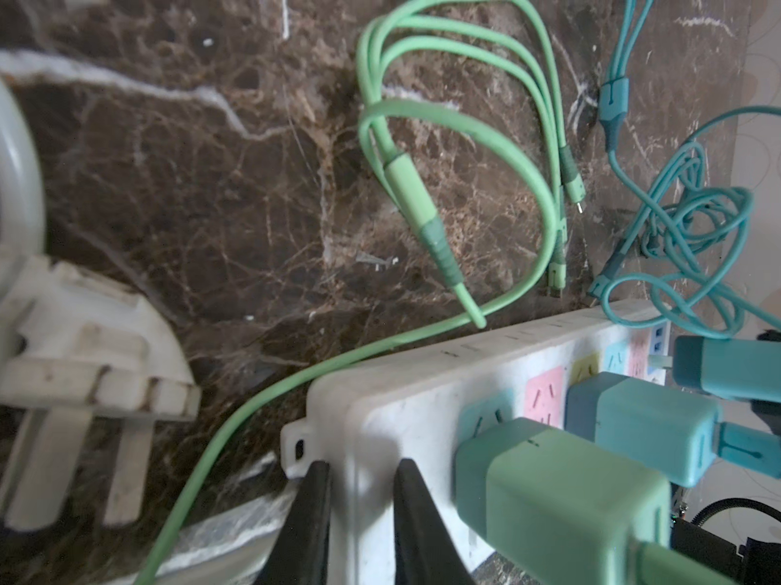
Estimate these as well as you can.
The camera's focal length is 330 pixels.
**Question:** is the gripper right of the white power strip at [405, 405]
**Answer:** no

